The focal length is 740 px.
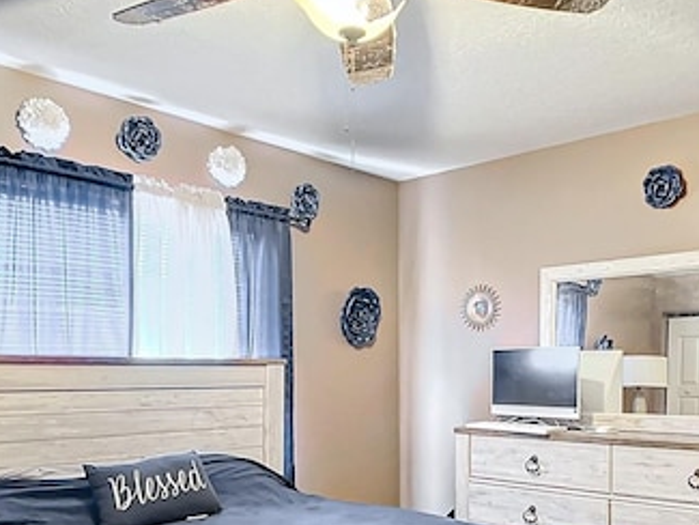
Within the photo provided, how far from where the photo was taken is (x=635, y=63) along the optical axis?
112 inches

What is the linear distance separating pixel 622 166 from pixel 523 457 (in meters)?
1.50

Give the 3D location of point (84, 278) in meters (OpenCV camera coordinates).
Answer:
(-1.09, 0.08, 3.07)

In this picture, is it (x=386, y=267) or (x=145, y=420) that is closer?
(x=145, y=420)

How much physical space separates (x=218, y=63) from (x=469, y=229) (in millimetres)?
1876

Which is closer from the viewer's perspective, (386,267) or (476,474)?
(476,474)

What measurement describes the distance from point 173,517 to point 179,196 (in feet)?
4.97

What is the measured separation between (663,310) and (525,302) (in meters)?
0.77

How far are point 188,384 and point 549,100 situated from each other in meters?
1.99

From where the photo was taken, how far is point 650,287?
3.40 meters

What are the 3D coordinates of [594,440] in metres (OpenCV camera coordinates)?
(1.05, 0.76, 3.06)

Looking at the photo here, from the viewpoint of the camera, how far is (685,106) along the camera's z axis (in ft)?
10.9

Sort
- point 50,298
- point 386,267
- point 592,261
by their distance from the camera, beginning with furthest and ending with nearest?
1. point 386,267
2. point 592,261
3. point 50,298

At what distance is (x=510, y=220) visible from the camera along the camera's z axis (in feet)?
13.4

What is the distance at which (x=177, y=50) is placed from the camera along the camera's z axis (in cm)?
280

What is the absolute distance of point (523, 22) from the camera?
2.54m

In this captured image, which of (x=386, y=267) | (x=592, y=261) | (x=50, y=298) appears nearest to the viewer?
(x=50, y=298)

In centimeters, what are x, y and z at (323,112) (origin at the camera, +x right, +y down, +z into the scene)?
(-12, -67, 345)

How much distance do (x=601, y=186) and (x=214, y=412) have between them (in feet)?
7.18

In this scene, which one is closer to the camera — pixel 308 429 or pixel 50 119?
pixel 50 119

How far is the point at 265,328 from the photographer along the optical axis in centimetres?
370

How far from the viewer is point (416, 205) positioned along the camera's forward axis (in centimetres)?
454

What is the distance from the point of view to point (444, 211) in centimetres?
439
